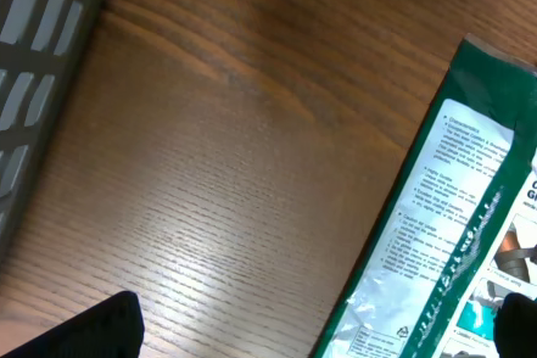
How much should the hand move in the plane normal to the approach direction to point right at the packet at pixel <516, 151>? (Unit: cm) In the end effector's frame, pointing the fingers straight at the packet at pixel <516, 151> calls for a shift of 13.2 cm right and 2.8 cm down.
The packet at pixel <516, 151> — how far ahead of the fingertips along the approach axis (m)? The forward offset of the packet at pixel <516, 151> from the gripper's fingertips along the tool axis is 0.169 m.
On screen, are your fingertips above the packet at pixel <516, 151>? No.
